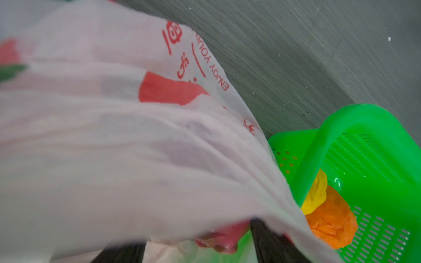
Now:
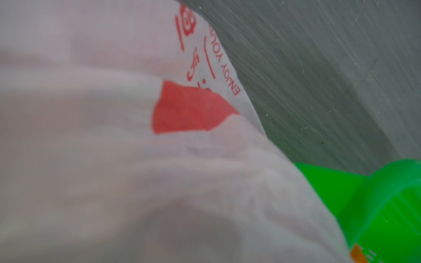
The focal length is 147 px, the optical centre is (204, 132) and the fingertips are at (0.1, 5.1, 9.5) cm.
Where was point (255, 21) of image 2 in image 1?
[235, 16]
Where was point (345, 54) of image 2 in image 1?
[313, 38]
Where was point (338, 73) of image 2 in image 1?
[308, 55]
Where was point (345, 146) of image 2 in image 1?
[323, 116]
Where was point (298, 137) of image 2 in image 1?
[282, 111]
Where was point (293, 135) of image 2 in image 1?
[278, 109]
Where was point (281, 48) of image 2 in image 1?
[259, 37]
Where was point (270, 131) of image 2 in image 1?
[257, 107]
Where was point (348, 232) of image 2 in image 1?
[311, 162]
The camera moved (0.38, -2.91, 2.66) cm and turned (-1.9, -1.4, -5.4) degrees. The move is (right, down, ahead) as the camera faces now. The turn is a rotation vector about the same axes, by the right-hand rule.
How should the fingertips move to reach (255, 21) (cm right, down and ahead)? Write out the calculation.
In image 1: (235, 16)
Lens distortion: small, but non-square pixels can throw off triangulation
Estimated depth ≈ 13.5 cm
Right of the camera ≈ 4.7 cm
Down from the camera ≈ -9.5 cm
Offset = (right, down, depth) - fingertips = (4.7, -9.5, 13.5) - (0.1, 5.1, 9.5) = (4.6, -14.6, 4.0) cm
Would closing now pinch that exact spot? no
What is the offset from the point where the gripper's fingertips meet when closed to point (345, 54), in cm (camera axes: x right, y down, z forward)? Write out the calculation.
In image 1: (313, 38)
Lens distortion: small, but non-square pixels can throw off triangulation
Estimated depth ≈ 16.8 cm
Right of the camera ≈ 16.2 cm
Down from the camera ≈ -8.3 cm
Offset = (right, down, depth) - fingertips = (16.2, -8.3, 16.8) - (0.1, 5.1, 9.5) = (16.1, -13.4, 7.3) cm
Would closing now pinch that exact spot? no
